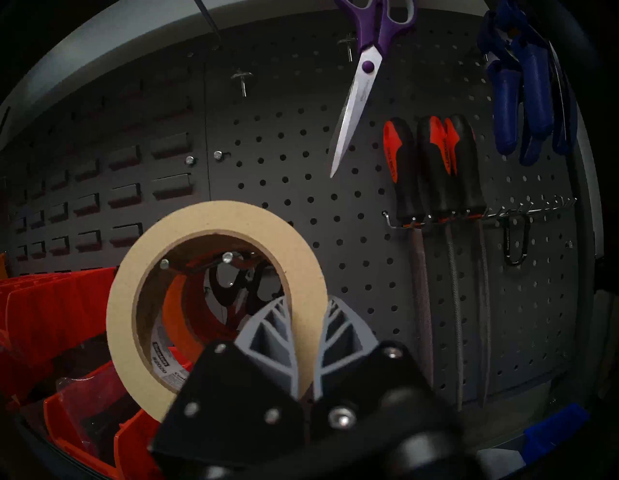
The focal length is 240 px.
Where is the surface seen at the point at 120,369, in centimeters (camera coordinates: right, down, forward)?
(-8.4, 6.0, 9.0)

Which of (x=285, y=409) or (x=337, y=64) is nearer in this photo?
(x=285, y=409)

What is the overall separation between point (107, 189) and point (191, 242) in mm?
268

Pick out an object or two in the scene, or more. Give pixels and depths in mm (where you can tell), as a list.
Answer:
- pegboard (351, 201): 250 mm
- red bins (66, 335)
- cream tape roll (214, 295)

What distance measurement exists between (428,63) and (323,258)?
262 mm

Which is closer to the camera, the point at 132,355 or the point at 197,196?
the point at 132,355

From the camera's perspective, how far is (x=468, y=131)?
211 mm

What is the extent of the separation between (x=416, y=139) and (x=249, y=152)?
184 millimetres

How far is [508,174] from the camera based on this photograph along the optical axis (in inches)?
9.23

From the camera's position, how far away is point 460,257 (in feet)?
0.77

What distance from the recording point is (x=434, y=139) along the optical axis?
0.21 m

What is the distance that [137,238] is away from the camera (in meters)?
0.27

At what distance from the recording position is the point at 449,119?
22.0 cm

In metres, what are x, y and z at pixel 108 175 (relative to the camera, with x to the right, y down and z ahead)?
(-0.260, -0.082, 0.275)

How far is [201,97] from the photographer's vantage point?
0.27 m

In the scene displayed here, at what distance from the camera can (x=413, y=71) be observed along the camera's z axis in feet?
0.80

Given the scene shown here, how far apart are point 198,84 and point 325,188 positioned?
0.21 m

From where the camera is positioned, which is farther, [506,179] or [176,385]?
[506,179]
